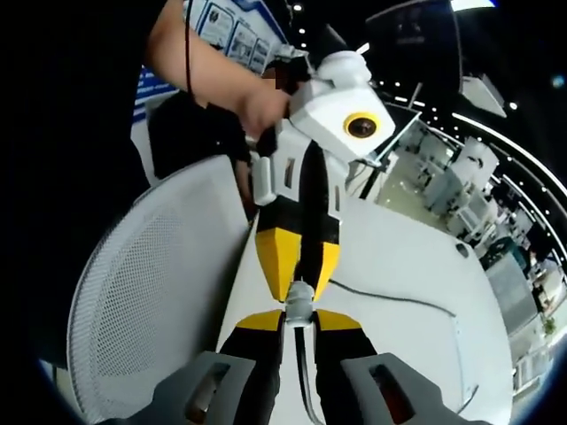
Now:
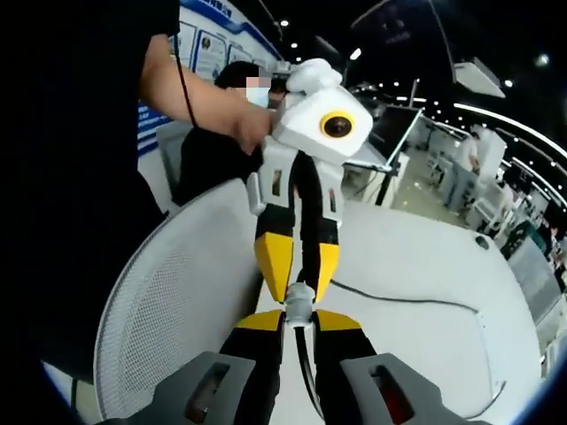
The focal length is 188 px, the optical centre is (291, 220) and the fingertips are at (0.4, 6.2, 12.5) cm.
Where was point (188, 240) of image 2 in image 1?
[166, 214]
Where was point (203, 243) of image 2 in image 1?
[182, 219]
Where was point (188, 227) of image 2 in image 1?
[167, 200]
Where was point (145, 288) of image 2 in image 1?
[121, 260]
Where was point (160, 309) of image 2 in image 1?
[134, 285]
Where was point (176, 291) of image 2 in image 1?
[151, 268]
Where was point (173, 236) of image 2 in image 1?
[151, 209]
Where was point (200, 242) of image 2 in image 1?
[179, 217]
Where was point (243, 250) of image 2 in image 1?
[223, 230]
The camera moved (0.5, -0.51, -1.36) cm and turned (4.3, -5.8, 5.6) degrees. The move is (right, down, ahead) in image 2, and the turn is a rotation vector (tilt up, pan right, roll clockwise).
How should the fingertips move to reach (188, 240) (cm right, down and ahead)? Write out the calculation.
Same point in image 1: (166, 214)
Lens distortion: too large to triangulate
Estimated depth ≈ 24.2 cm
Right of the camera ≈ -15.0 cm
Down from the camera ≈ 2.9 cm
From the fingertips = (right, down, depth) − fingertips = (-15.0, 2.9, 24.2) − (0.4, 6.2, 12.5) = (-15.4, -3.3, 11.7) cm
Between the fingers? no
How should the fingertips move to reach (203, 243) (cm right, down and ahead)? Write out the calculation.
Same point in image 1: (182, 219)
Lens distortion: too large to triangulate
Estimated depth ≈ 26.9 cm
Right of the camera ≈ -13.8 cm
Down from the camera ≈ 3.7 cm
From the fingertips = (right, down, depth) − fingertips = (-13.8, 3.7, 26.9) − (0.4, 6.2, 12.5) = (-14.2, -2.5, 14.4) cm
Between the fingers? no
